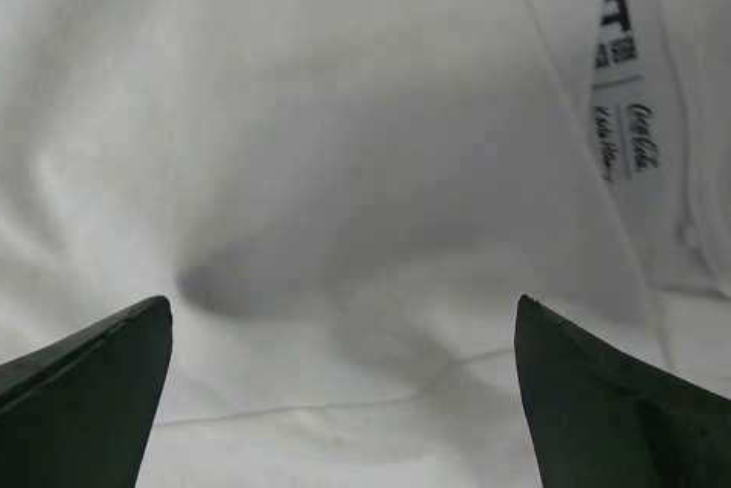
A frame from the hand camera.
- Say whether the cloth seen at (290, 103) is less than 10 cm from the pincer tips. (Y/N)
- Y
